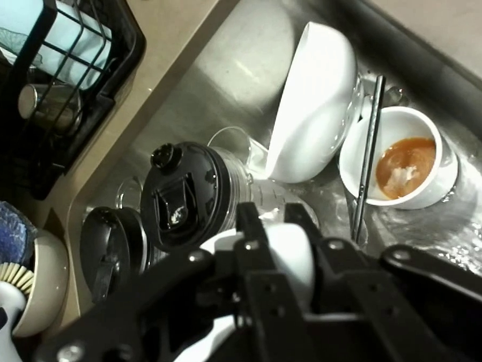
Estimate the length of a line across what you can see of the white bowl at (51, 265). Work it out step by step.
Physical size ≈ 11.3 cm
Edge pixels: (33, 334), (57, 237)
Apparent size = √((57 - 33)² + (334 - 237)²) = 100 px
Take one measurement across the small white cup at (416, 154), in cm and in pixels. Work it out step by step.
Physical size ≈ 8.5 cm
Edge pixels: (409, 209), (422, 113)
Apparent size = √((422 - 409)² + (209 - 113)²) = 97 px
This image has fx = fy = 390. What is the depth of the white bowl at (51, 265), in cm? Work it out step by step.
Depth = focal length × physical size / apparent size = 390 × 11.3 / 100 = 44.1 cm
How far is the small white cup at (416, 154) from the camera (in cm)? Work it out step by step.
Depth = focal length × physical size / apparent size = 390 × 8.5 / 97 = 34.2 cm
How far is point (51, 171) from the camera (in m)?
0.540
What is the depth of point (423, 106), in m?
0.404
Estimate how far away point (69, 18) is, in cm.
41.0
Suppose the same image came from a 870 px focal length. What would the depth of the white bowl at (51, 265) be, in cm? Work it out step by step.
Depth = focal length × physical size / apparent size = 870 × 11.3 / 100 = 98.3 cm
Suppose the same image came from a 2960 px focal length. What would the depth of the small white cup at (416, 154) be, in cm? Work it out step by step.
Depth = focal length × physical size / apparent size = 2960 × 8.5 / 97 = 259.4 cm
